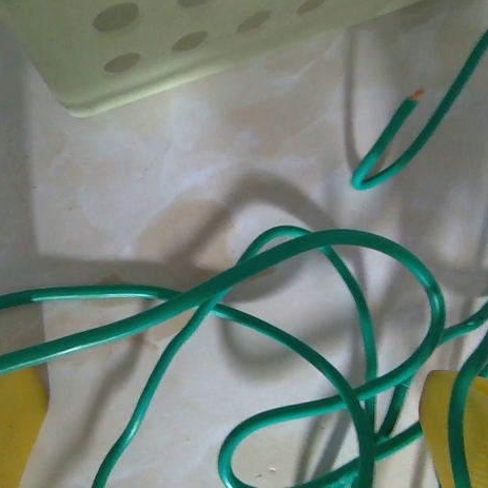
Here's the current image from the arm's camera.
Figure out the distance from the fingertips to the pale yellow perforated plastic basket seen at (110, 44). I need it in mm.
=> 74 mm.
